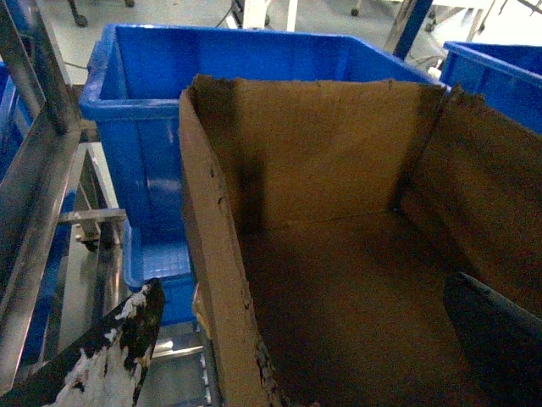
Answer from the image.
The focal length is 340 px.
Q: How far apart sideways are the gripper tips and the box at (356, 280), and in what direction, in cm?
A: 9 centimeters right
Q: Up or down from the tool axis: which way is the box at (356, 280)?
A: down
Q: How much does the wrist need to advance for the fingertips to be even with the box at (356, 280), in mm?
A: approximately 234 millimeters
